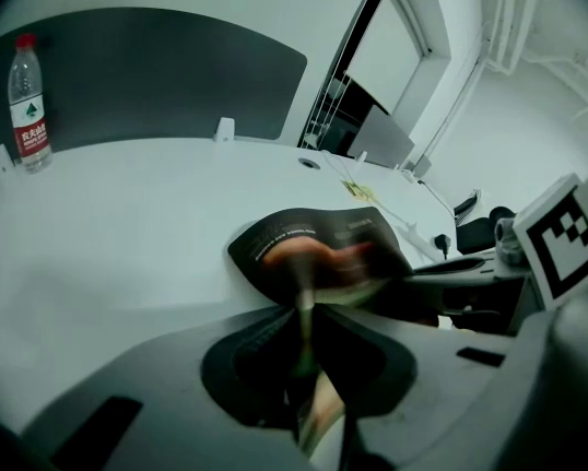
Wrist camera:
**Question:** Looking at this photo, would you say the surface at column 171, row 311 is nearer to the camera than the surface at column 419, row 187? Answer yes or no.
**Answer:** yes

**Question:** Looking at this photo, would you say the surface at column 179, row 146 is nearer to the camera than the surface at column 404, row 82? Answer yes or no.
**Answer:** yes

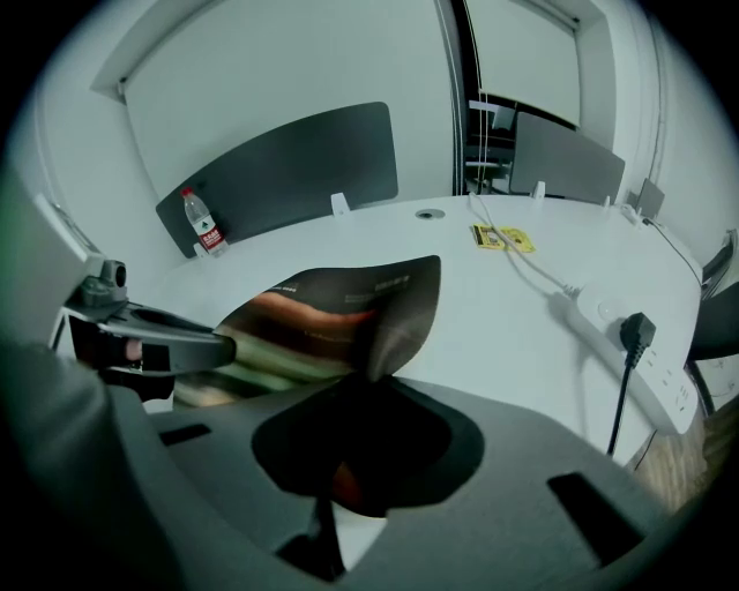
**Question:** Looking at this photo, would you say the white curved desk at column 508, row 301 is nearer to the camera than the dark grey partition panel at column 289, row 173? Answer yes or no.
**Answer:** yes

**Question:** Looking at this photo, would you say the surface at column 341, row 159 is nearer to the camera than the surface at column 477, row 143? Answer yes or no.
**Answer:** yes

